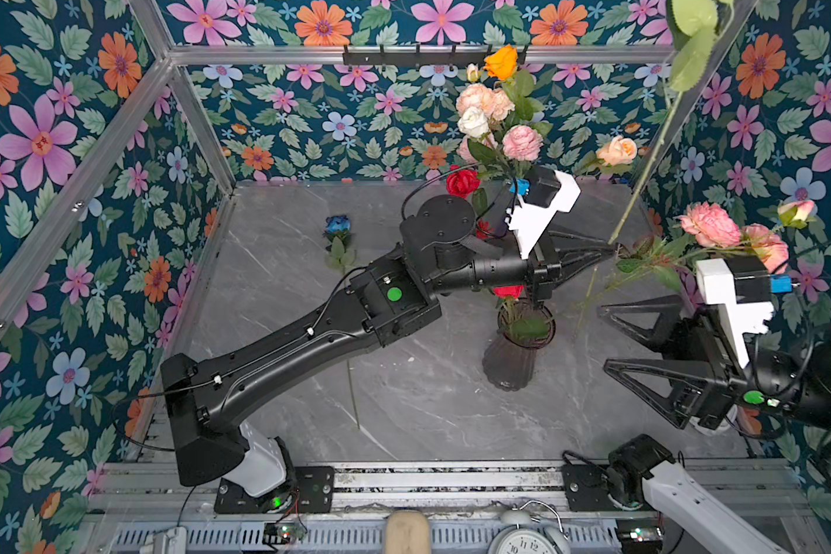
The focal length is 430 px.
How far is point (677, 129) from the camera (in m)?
1.080
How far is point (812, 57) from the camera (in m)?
0.725
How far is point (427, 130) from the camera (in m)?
1.125
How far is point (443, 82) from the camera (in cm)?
102.6
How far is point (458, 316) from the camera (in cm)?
96.7
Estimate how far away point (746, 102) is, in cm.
87.0
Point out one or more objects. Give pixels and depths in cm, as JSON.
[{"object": "peach peony flower stem", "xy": [497, 103], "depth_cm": 84.9}, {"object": "cream yellow rose stem", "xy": [615, 157], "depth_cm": 68.6}, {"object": "orange yellow rose stem", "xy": [502, 62], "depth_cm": 82.3}]
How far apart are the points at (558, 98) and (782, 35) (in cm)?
42.0
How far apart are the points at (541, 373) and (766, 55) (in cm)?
75.7
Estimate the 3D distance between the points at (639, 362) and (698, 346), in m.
0.061
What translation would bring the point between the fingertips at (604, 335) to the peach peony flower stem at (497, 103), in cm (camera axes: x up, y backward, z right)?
34.9, -42.2, -2.2
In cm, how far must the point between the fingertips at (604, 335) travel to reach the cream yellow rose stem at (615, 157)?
36.3
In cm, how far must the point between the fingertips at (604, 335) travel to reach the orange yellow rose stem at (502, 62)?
57.8
